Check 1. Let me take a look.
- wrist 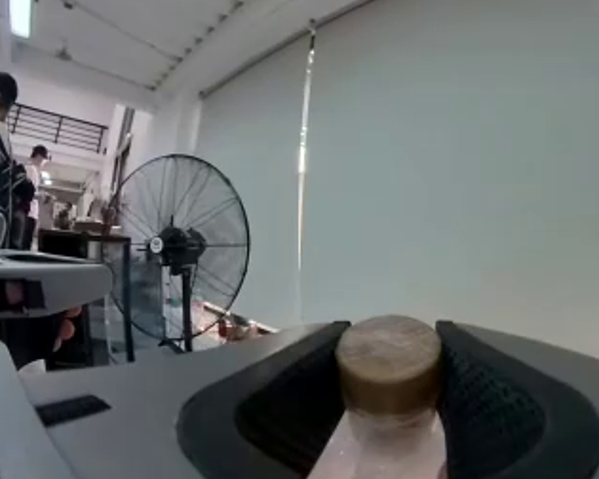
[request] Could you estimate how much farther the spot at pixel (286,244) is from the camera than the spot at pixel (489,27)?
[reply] 98 cm.
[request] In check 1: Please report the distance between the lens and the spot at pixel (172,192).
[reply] 133 cm.
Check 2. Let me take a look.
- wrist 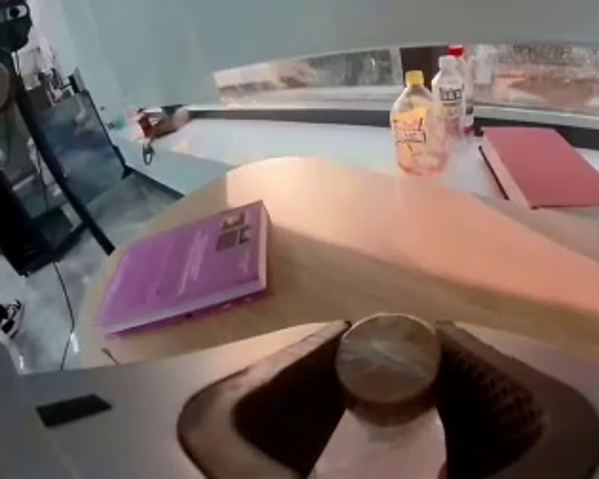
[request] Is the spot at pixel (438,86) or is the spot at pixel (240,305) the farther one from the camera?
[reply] The spot at pixel (438,86).
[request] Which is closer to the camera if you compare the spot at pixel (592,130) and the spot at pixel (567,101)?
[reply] The spot at pixel (592,130).
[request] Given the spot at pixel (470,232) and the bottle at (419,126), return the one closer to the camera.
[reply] The spot at pixel (470,232).
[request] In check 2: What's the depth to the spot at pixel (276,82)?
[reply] 113 cm.
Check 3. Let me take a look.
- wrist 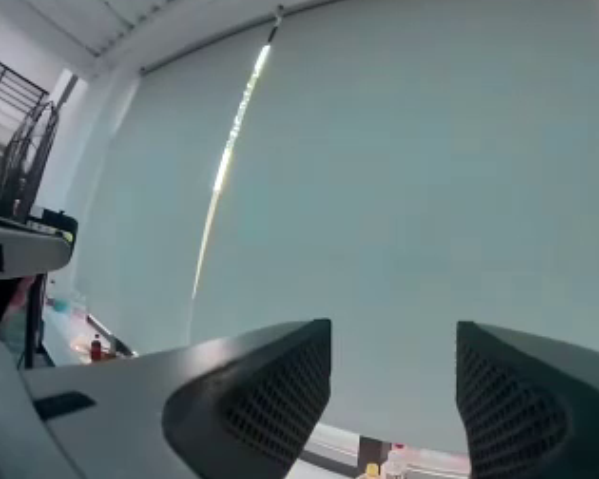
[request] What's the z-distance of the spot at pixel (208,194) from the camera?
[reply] 143 cm.
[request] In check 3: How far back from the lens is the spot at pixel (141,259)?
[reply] 167 cm.
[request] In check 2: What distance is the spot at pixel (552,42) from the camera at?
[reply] 26 cm.
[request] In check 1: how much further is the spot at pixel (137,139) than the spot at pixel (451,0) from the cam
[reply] 341 cm.
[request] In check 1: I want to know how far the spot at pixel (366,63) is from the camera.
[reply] 139 cm.
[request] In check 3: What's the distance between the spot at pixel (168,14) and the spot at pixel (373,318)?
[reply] 255 cm.
